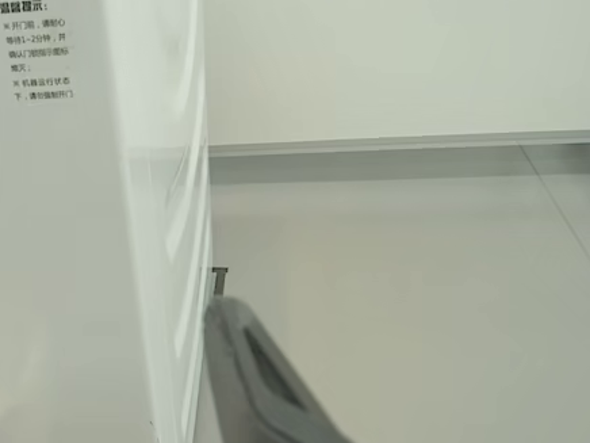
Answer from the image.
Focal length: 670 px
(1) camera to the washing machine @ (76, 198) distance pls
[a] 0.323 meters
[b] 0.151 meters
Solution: [a] 0.323 meters
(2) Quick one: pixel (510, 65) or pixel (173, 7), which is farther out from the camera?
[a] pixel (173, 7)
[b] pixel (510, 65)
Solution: [b] pixel (510, 65)
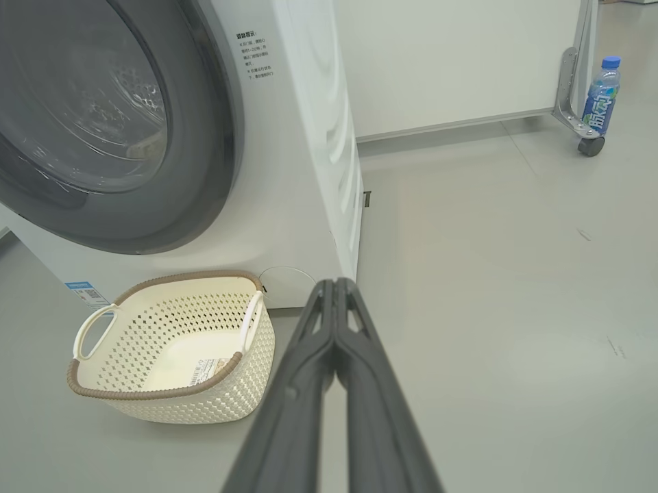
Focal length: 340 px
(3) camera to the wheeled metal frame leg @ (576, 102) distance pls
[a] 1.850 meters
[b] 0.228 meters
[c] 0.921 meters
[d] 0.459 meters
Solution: [c] 0.921 meters
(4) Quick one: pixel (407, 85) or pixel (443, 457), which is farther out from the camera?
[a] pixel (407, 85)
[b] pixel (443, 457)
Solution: [a] pixel (407, 85)
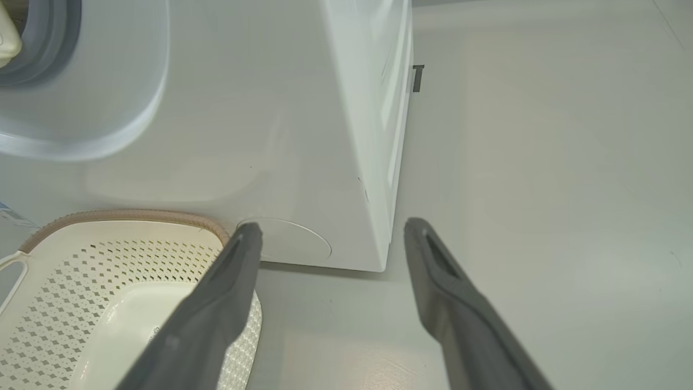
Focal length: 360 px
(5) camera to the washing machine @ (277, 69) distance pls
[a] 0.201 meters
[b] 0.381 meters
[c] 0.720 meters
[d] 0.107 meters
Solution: [a] 0.201 meters
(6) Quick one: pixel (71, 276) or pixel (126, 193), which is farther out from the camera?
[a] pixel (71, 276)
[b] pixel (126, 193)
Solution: [a] pixel (71, 276)
